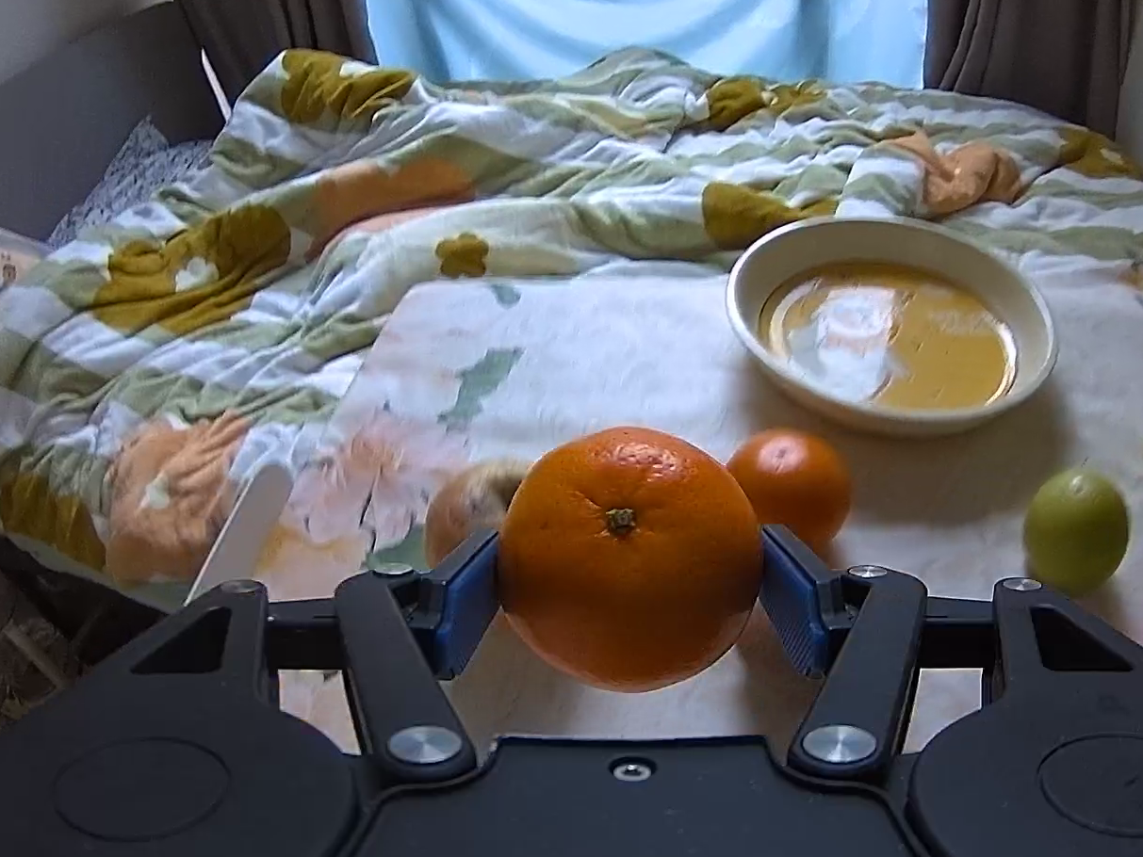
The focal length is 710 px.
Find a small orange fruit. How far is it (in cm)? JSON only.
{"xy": [629, 559], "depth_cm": 12.1}
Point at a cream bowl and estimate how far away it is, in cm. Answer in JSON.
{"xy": [808, 245], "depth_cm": 44.9}
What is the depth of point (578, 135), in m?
0.997
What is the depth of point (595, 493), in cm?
12.7
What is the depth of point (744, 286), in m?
0.408
